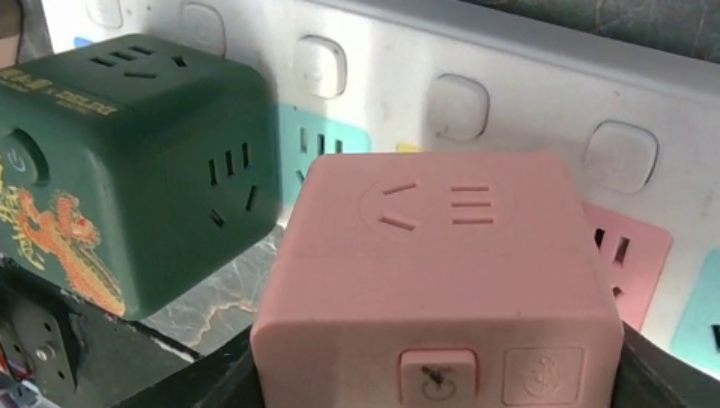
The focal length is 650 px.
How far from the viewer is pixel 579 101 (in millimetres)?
143

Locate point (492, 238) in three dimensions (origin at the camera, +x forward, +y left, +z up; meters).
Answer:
(0.112, -0.023, -0.006)

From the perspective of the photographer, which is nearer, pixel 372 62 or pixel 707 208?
pixel 707 208

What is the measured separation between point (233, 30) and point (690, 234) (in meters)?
0.134

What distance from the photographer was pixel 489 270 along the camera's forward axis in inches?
4.14

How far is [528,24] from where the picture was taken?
0.163 metres

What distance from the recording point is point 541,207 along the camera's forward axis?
0.389 ft

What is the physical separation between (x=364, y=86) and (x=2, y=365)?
375 millimetres

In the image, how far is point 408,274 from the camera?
0.349ft

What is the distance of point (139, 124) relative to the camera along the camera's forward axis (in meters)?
0.160

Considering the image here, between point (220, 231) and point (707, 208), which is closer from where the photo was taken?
point (707, 208)

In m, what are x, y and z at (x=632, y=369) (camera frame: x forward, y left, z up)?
(0.097, -0.043, -0.026)

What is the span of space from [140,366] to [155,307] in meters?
0.220

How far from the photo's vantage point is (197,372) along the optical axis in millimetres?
103

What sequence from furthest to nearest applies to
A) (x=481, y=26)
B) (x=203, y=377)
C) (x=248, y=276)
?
(x=248, y=276) → (x=481, y=26) → (x=203, y=377)

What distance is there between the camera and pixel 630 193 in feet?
0.473

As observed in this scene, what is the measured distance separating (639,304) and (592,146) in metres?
0.043

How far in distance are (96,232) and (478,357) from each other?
0.345 feet

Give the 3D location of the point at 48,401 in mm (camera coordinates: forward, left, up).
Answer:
(474, 213, -137)

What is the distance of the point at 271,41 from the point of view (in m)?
0.187

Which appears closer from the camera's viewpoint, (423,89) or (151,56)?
(423,89)

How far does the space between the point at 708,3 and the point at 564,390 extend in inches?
4.05

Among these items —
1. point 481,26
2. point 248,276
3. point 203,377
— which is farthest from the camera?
point 248,276
